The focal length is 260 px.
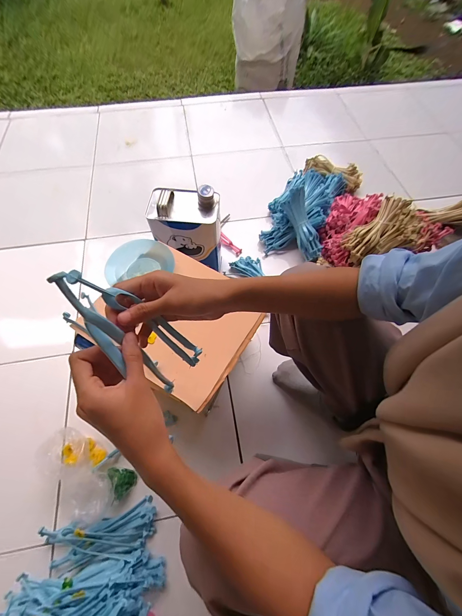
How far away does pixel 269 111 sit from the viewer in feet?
3.924

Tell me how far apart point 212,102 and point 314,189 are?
72.1 cm

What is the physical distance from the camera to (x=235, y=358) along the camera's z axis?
1.454 ft

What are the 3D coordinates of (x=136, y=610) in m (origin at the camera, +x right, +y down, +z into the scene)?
(-0.151, 0.482, 0.412)

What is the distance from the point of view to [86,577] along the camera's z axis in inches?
18.11

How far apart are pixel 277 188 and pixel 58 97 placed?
1.555m

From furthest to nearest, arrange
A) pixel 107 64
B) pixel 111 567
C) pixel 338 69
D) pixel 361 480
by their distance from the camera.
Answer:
1. pixel 107 64
2. pixel 338 69
3. pixel 111 567
4. pixel 361 480

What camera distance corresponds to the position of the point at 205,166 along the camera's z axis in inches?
38.69

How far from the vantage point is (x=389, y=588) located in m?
0.203

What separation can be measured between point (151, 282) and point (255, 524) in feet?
0.810

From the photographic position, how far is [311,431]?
595 mm

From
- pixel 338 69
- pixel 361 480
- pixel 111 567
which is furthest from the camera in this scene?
pixel 338 69

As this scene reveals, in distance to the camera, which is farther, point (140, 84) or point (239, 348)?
point (140, 84)

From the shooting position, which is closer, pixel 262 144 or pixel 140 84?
pixel 262 144

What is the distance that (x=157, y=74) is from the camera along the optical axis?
5.390ft

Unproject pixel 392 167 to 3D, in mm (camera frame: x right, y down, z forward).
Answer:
(756, -655, 1207)

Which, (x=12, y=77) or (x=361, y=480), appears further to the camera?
(x=12, y=77)

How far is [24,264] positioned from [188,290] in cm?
88.3

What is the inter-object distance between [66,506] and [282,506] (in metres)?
0.484

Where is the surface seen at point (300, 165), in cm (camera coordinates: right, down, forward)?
(27.9, -57.5, 103.9)

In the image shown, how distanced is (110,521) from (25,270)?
0.775m

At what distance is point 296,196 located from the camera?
746 millimetres

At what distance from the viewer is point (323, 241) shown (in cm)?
79.1
